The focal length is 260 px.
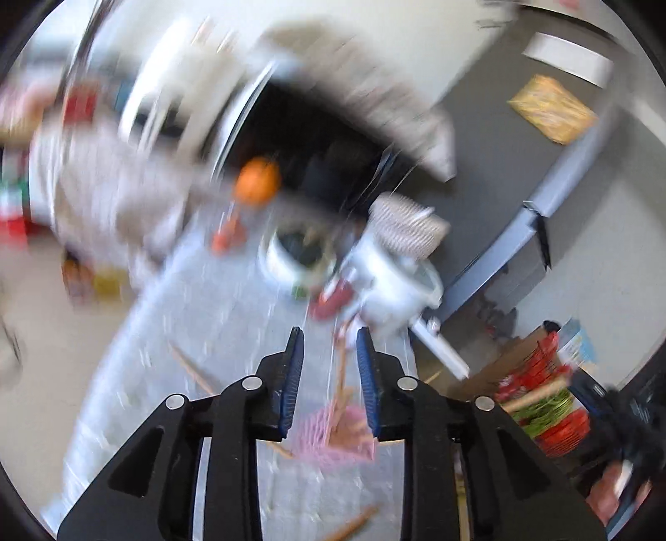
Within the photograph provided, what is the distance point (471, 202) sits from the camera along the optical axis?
67.2 cm

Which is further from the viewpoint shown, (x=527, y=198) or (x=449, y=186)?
(x=449, y=186)

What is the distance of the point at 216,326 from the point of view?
0.38 metres

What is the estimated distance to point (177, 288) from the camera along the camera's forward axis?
37.6cm

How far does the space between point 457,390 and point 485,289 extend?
0.74 metres

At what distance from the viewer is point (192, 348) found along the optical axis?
328 mm

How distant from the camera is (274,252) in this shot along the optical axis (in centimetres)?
50.0

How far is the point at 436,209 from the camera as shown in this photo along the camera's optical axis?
770mm

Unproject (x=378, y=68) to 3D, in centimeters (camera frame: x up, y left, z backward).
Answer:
(41.3, -9.4, -39.3)

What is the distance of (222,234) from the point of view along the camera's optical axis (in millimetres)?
490

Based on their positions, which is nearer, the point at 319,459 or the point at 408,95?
the point at 319,459

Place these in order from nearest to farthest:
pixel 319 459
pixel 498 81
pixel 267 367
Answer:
pixel 267 367, pixel 319 459, pixel 498 81

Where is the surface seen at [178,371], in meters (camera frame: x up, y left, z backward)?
(-0.137, 0.214, -0.289)

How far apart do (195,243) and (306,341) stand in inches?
11.83

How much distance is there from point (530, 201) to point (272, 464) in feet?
2.67

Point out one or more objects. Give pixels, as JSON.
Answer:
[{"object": "pink slotted holder", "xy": [333, 436]}]

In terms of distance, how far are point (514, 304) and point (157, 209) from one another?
5.012 feet

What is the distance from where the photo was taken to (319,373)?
44.2 centimetres
